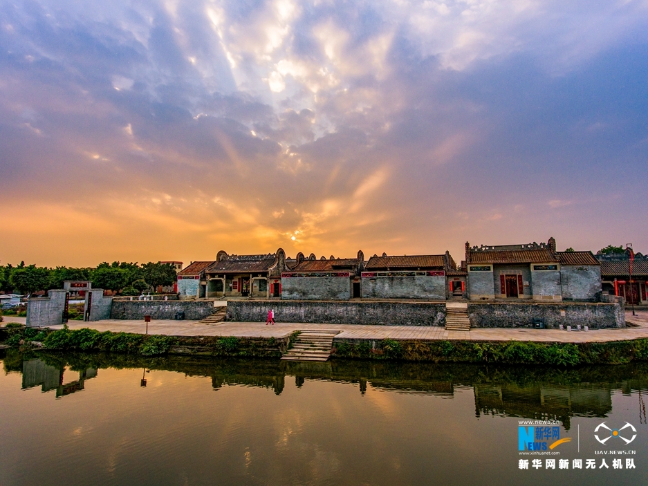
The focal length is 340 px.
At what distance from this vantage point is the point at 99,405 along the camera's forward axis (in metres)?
10.7

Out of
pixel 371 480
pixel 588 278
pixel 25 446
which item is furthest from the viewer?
pixel 588 278

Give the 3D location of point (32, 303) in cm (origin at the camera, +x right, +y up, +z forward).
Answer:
(-1799, -375, 2113)

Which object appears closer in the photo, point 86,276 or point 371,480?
point 371,480

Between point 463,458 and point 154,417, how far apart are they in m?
8.05

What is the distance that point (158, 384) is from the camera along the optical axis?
1279 cm

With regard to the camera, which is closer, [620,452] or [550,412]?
[620,452]

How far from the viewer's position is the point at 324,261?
1249 inches

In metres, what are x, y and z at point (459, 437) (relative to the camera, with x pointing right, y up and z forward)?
(3.27, -4.71, 8.27)

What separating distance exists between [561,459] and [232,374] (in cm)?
1122

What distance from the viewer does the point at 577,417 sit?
9.34 metres

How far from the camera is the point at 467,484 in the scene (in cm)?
637

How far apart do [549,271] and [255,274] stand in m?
22.6

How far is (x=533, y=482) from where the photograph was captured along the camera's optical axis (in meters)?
6.55

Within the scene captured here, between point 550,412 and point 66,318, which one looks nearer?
point 550,412

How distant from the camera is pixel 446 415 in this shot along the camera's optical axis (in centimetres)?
954

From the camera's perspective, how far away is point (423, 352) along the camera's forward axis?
1520 cm

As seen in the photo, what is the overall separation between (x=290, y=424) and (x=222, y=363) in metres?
7.74

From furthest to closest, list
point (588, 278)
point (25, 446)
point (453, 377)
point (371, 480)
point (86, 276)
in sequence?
point (86, 276) → point (588, 278) → point (453, 377) → point (25, 446) → point (371, 480)

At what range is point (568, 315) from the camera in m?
17.6

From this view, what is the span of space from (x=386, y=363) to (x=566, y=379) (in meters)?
6.63

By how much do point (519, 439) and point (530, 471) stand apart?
1.38m

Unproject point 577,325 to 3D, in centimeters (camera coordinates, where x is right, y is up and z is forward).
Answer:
(1281, -419, 1731)
